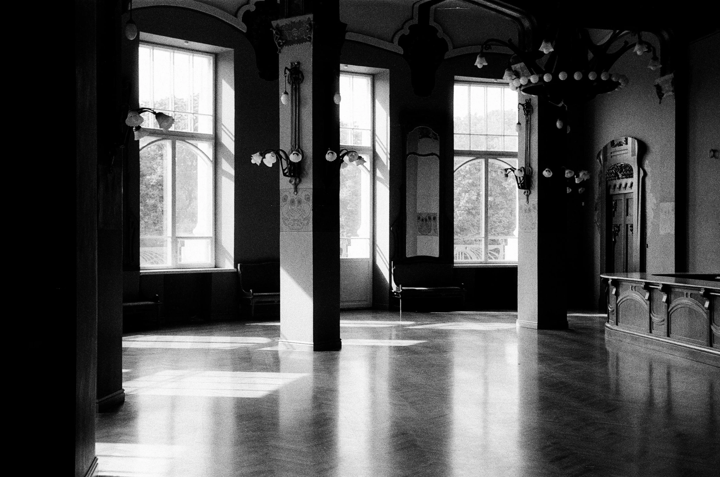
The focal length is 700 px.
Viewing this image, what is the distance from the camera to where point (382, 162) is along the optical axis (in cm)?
1330

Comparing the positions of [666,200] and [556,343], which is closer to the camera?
[556,343]

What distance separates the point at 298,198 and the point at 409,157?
16.2 feet

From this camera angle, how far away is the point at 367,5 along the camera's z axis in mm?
12969

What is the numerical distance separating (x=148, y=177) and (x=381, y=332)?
4606 mm

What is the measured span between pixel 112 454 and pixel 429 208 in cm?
944

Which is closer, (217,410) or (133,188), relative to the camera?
(217,410)

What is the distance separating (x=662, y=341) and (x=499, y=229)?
585cm

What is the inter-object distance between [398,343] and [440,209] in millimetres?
4658

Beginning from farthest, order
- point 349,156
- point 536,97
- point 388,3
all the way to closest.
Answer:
point 388,3, point 536,97, point 349,156

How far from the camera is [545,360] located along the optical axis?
807 cm

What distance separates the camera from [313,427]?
5.22 metres

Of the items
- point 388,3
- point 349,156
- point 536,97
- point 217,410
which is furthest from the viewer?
point 388,3

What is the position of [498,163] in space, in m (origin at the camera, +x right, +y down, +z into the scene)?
(2.80, -1.51, 14.20)

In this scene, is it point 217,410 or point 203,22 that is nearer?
point 217,410

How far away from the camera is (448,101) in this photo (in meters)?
13.5

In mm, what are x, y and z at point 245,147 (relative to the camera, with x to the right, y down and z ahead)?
(-1941, -1543, 11898)

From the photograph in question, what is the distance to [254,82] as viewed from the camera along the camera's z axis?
11945 mm

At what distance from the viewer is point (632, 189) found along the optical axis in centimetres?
1247

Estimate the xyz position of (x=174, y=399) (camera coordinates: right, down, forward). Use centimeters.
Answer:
(-161, 139, 610)

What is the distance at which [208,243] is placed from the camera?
39.5 ft

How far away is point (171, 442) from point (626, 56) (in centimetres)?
1096

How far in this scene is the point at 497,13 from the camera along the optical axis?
37.0 ft
